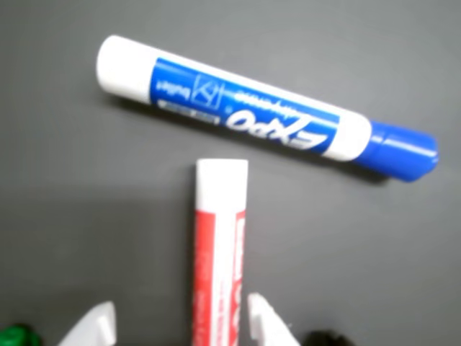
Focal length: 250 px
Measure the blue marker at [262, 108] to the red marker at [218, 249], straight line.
50 mm
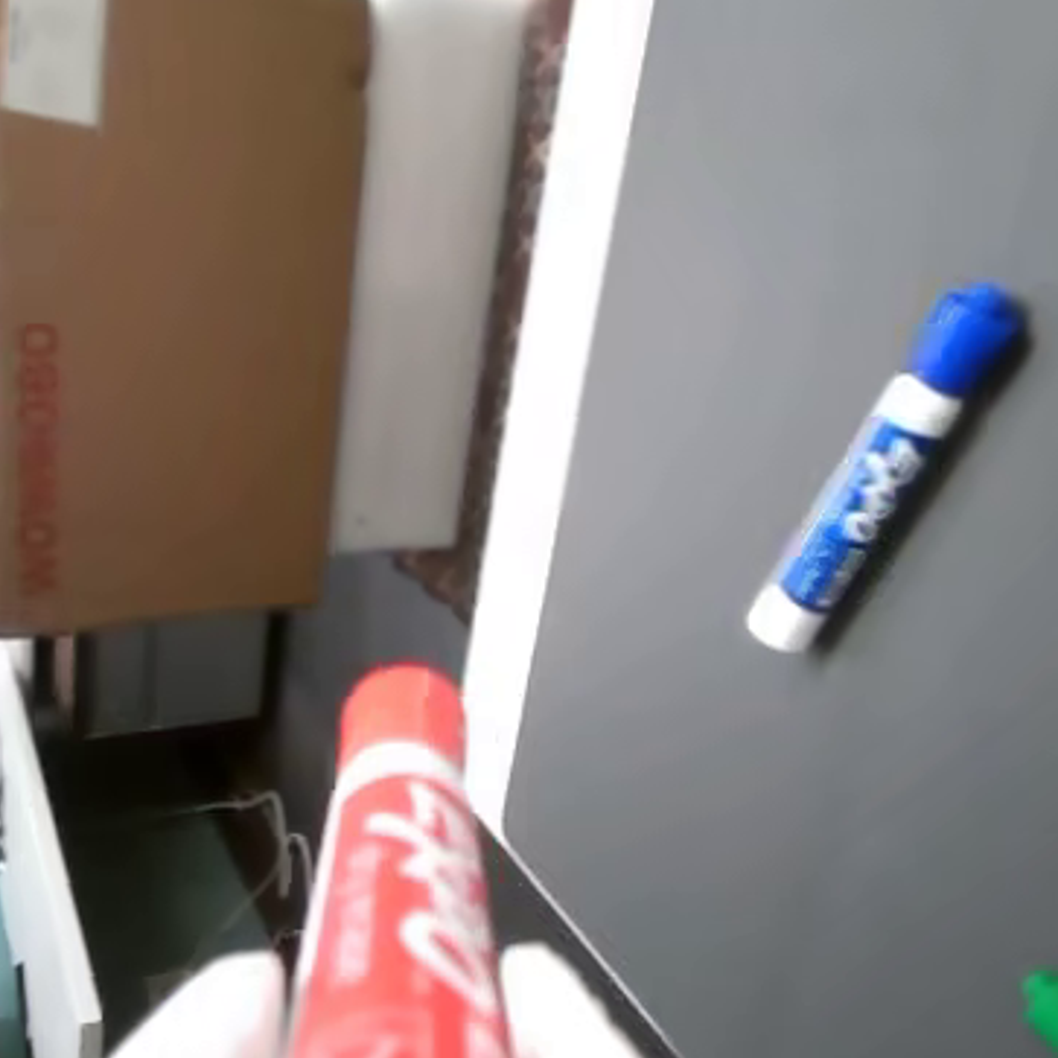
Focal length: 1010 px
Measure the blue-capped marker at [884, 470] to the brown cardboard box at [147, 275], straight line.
483 mm
